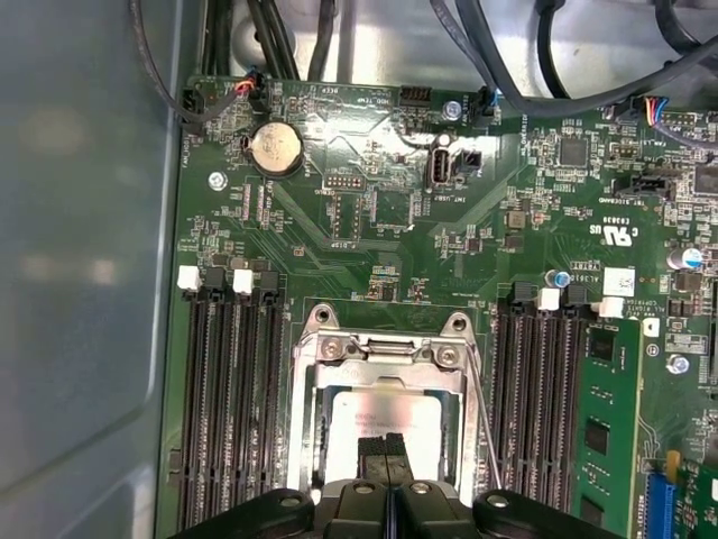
The camera sees the spot at pixel x=397, y=305 at a depth of 18.2cm.
Going straight from the spot at pixel x=625, y=298 to the spot at pixel x=528, y=386 covers 5.5cm.
The depth of the spot at pixel x=256, y=435 is 17.9cm.
The estimated distance from the spot at pixel x=282, y=464 to the spot at pixel x=341, y=90 is 15.4cm.
The camera depth at the spot at pixel x=341, y=90 is 18.4cm.
The spot at pixel x=282, y=464 has a depth from the camera of 17.9cm.
